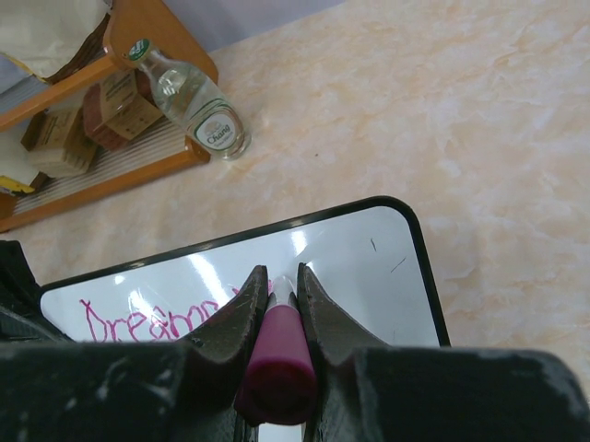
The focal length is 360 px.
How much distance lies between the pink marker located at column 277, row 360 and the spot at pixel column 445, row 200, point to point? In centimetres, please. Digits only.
29.5
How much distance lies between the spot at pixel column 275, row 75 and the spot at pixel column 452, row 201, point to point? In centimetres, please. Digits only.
30.9
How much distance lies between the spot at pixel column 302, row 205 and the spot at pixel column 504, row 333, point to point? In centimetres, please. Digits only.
22.1
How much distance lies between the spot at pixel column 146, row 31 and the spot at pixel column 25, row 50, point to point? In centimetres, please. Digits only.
12.7
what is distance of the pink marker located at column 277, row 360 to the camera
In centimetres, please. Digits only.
6.8
